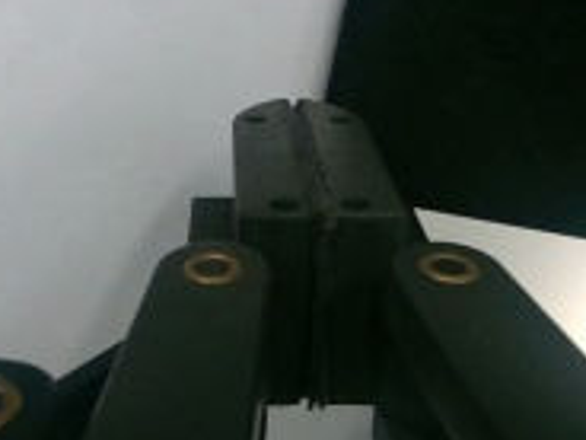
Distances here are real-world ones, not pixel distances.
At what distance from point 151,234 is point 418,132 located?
0.048m

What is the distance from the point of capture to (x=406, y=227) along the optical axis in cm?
8.2

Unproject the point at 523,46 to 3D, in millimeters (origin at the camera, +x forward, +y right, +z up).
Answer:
(117, 39, 29)

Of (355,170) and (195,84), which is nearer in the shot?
(355,170)

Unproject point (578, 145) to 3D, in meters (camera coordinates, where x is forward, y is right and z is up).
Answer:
(0.110, 0.044, 0.012)

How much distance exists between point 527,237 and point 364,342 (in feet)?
0.114

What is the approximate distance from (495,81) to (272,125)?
0.126 ft

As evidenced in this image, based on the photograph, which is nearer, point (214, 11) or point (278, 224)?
point (278, 224)

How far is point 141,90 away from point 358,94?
0.042 m

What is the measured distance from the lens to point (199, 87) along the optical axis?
12.8 centimetres

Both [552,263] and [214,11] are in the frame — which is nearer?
[552,263]

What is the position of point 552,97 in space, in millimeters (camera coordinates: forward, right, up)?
(113, 42, 20)

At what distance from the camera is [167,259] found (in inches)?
3.03

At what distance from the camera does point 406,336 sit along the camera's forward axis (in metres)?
0.072

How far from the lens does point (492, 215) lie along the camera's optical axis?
106 mm

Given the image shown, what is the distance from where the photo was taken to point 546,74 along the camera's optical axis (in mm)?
115

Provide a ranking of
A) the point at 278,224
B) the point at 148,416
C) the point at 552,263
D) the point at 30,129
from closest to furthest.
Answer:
the point at 148,416 → the point at 278,224 → the point at 552,263 → the point at 30,129

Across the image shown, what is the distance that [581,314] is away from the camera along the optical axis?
0.359 ft

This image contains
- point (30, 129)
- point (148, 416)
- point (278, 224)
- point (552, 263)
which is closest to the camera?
point (148, 416)

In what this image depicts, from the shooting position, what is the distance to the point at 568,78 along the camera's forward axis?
4.51 inches

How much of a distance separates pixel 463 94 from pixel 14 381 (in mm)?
82

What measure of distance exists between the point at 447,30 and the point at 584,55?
23 mm

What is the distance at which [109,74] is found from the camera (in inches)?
5.10
